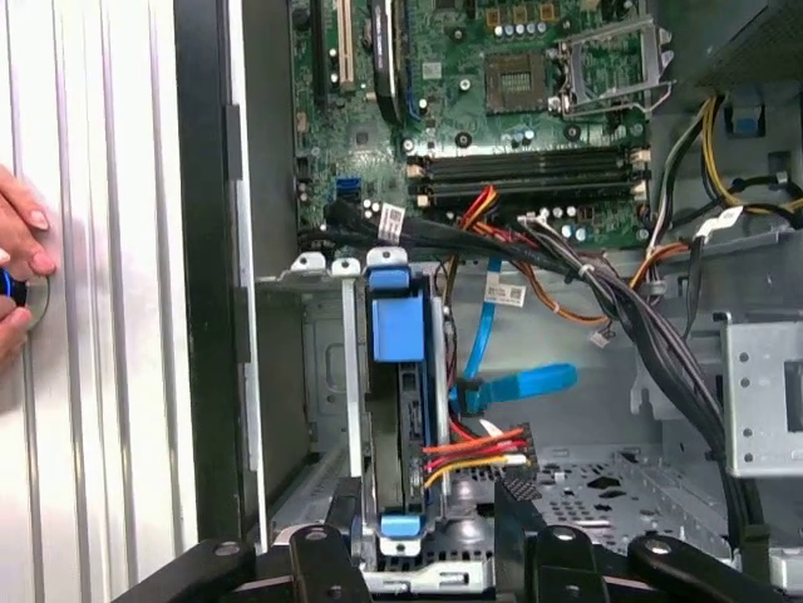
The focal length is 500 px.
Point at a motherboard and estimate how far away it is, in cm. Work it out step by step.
Location: (502, 74)
Edge pixels: (295, 124), (646, 124)
Size in pixels = 646 - 295 = 351 px
True size ~ 24.4 cm
Distance = focal length * true size / size in pixels = 500 * 24.4 / 351 = 34.8 cm
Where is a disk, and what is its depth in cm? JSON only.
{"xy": [404, 328], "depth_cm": 21.1}
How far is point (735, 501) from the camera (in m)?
0.22
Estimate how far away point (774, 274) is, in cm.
21.7
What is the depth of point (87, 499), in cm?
39.2
